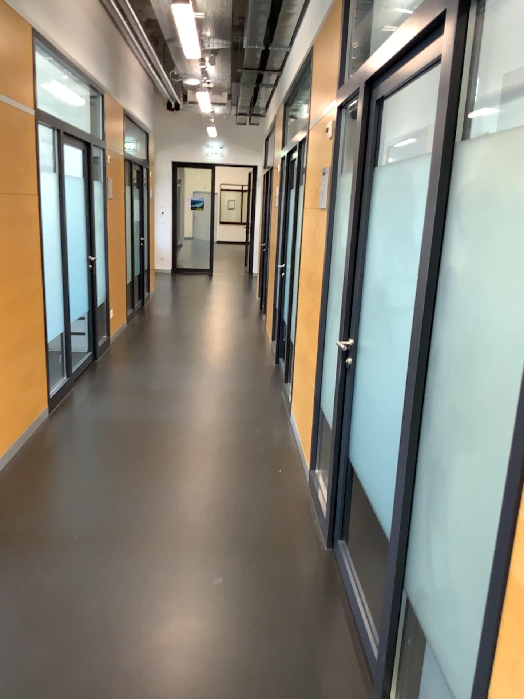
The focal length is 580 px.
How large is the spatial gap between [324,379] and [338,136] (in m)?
1.30

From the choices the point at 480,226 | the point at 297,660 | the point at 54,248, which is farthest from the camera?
the point at 54,248

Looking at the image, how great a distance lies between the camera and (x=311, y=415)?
3646mm

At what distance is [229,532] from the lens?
2.82 meters

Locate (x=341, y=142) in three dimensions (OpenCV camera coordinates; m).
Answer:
(0.34, -0.85, 2.46)

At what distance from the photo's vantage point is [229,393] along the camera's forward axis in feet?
16.2

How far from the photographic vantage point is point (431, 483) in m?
1.51

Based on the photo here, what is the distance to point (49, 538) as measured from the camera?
2691 millimetres

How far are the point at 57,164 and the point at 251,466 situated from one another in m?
2.69

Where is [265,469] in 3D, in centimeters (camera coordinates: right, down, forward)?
(2, 78, 353)

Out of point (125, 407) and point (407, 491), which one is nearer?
point (407, 491)

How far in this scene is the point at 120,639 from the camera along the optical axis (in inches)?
83.0

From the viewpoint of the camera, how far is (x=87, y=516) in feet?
9.50

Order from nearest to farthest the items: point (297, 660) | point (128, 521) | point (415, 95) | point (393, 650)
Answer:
point (393, 650) → point (297, 660) → point (128, 521) → point (415, 95)

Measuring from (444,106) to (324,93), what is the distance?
7.41ft

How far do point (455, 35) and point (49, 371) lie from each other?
3824 millimetres

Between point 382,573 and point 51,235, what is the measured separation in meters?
3.31

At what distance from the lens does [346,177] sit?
243cm

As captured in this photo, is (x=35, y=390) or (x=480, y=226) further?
(x=35, y=390)

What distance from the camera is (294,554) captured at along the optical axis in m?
2.67

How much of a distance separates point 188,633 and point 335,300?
1471 mm

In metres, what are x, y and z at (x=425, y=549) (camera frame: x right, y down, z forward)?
(0.44, 0.55, 1.54)
